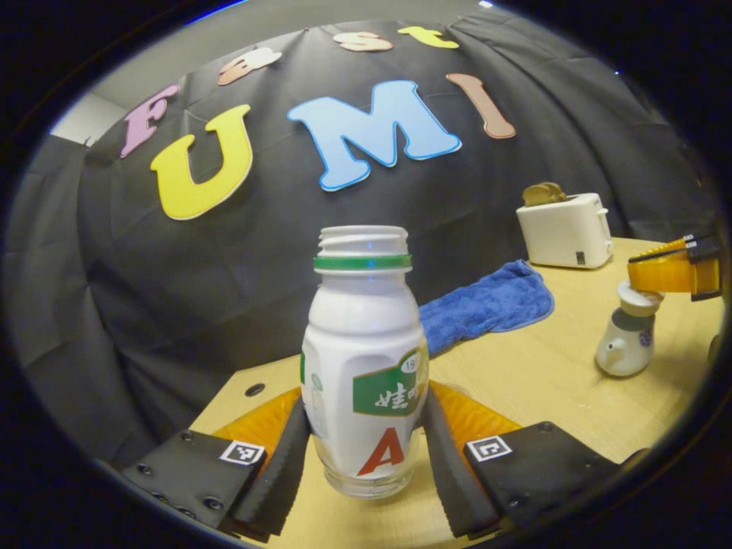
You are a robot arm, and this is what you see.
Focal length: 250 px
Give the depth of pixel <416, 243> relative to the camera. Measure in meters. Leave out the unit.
0.556
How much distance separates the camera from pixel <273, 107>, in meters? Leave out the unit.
0.478
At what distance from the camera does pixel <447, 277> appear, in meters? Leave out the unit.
0.575
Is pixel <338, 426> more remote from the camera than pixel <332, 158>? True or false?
False
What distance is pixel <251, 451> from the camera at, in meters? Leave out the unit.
0.057
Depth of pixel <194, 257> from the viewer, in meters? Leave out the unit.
0.497
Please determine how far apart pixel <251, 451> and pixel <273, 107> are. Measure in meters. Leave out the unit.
0.755
